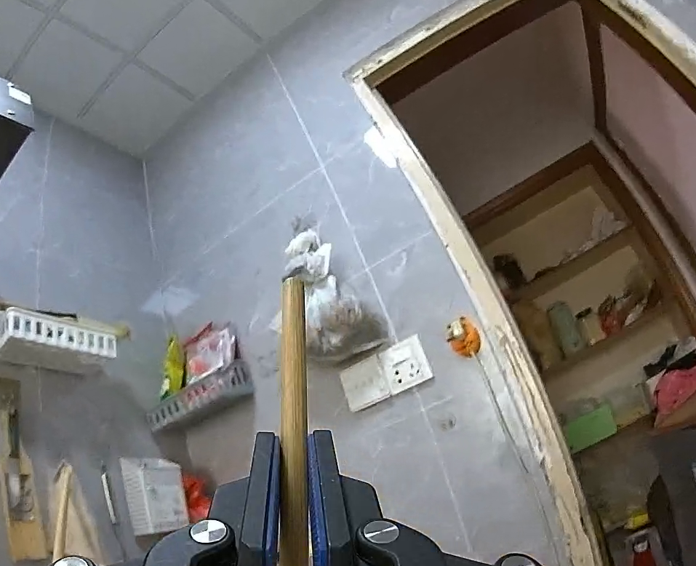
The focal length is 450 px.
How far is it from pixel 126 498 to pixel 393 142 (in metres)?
0.95

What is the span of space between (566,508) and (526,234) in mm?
1696

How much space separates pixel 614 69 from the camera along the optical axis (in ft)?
4.26

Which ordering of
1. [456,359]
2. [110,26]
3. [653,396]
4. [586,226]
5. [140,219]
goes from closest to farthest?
[456,359]
[110,26]
[140,219]
[653,396]
[586,226]

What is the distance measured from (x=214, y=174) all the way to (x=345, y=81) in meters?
0.45

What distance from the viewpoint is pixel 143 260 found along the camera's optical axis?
3.953 ft

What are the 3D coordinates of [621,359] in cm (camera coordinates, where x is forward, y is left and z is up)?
(170.8, -123.4, -30.1)

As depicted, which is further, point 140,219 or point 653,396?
point 653,396

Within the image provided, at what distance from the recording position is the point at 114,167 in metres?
1.30

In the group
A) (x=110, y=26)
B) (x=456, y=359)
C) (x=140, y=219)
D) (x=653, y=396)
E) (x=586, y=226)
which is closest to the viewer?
(x=456, y=359)

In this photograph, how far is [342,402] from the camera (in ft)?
2.74

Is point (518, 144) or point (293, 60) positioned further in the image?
point (518, 144)

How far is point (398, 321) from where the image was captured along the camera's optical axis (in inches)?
32.68

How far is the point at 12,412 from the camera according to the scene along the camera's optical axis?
628 mm

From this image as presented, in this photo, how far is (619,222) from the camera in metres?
1.81

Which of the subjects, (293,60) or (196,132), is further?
(196,132)

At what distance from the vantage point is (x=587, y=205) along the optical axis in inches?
77.80

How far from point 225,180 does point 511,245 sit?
1.48 m

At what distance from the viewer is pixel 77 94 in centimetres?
112.4

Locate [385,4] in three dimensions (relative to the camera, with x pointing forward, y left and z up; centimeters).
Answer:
(108.2, -12.9, 78.2)

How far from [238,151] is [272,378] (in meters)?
0.65

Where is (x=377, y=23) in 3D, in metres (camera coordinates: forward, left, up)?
(1.077, -0.101, 0.709)

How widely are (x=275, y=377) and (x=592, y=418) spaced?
1.38 meters
